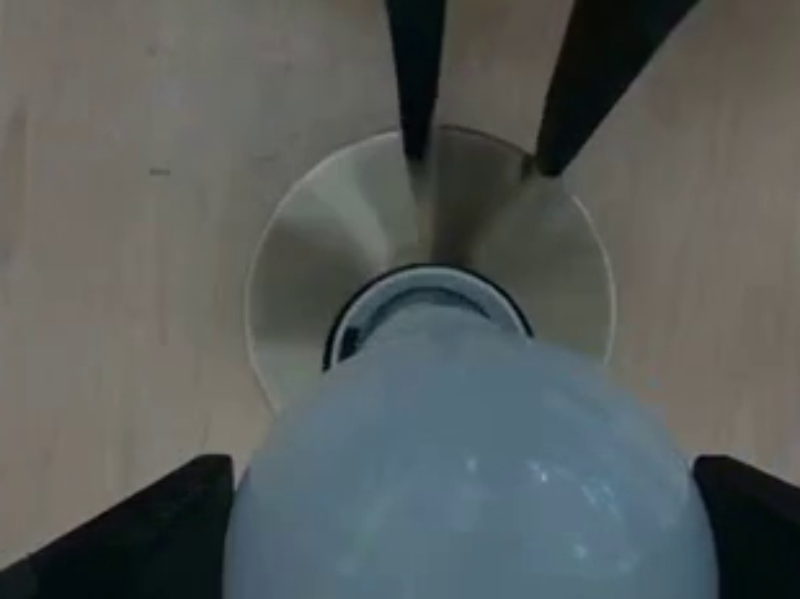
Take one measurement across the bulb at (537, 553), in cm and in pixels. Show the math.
Physical span ≈ 5.4 cm
Edges: (228, 553), (710, 553)
Span in the image = 710 − 228 = 482 px
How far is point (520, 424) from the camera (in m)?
0.092
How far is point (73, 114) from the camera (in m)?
0.228
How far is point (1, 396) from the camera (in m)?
0.245
